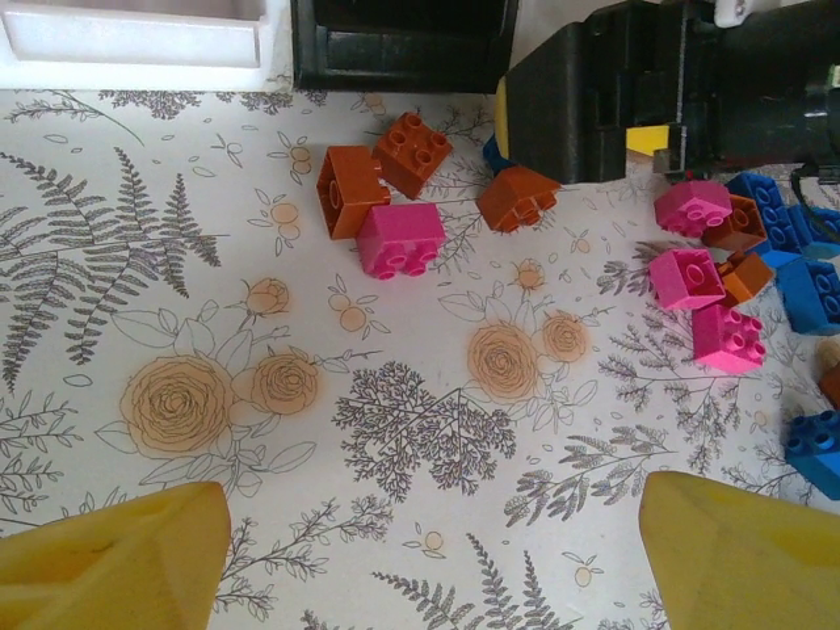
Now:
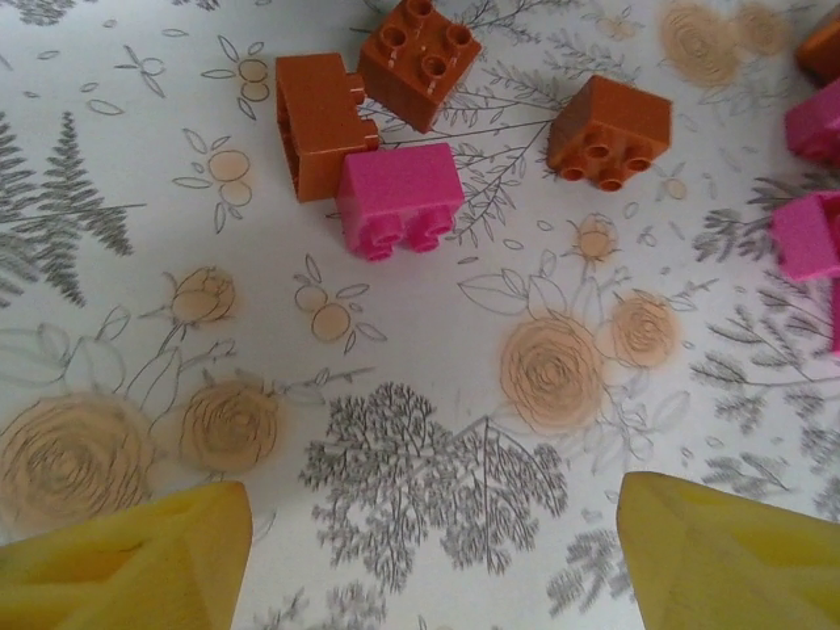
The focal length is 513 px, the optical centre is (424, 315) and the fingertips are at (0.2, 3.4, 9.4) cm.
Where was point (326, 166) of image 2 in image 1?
[358, 213]
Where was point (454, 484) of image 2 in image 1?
[438, 433]
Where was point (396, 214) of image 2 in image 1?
[403, 245]
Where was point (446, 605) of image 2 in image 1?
[434, 515]
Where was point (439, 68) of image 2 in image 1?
[426, 159]
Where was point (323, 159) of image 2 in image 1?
[357, 208]
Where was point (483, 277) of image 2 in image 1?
[454, 295]
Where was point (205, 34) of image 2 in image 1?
[269, 130]
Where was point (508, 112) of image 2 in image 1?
[469, 190]
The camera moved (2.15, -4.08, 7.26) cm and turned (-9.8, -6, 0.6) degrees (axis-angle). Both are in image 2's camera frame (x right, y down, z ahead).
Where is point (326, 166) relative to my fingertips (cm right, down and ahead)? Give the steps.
Same point in image 1: (358, 213)
Lens distortion: small
With the camera's turn undone = (358, 213) rotated by (9.8, 6, -0.6) degrees = (409, 119)
Shift in x = 409 - 326 = 83 px
Pixels from centre = 409 - 424 = -15 px
Depth = (focal length · move right - pixels from centre · move ahead) / shift = (513 · 2.15 - (-15) · 7.26) / 83 = (1102.95 - (-108.9)) / 83 = 1211.85 / 83 = 14.6 cm
Right of the camera = (x - centre x) · depth / focal length = (326 - 424) · 14.6 / 513 = -2.8 cm
Down from the camera = (y - centre y) · depth / focal length = (166 - 315) · 14.6 / 513 = -4.2 cm
Offset = (right, down, depth) - fingertips = (-2.8, -4.2, 14.6) - (0.2, 3.4, 9.4) = (-3.0, -7.6, 5.2) cm
Between the fingers? no
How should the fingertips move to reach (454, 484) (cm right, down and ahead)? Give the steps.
Same point in image 1: (438, 433)
Lens distortion: small
With the camera's turn undone = (438, 433) rotated by (9.8, 6, -0.6) degrees = (492, 343)
Shift in y = 343 - 484 = -141 px
Pixels from centre = 343 - 315 = 28 px
Depth = (focal length · move down - pixels from centre · move ahead) / shift = (513 · (-4.08) - 28 · 7.26) / (-141) = (-2093.04 - 203.28) / (-141) = -2296.32 / (-141) = 16.3 cm
Right of the camera = (x - centre x) · depth / focal length = (454 - 424) · 16.3 / 513 = 1.0 cm
Down from the camera = (y - centre y) · depth / focal length = (484 - 315) · 16.3 / 513 = 5.4 cm
Offset = (right, down, depth) - fingertips = (1.0, 5.4, 16.3) - (0.2, 3.4, 9.4) = (0.8, 2.0, 6.9) cm
Between the fingers? no
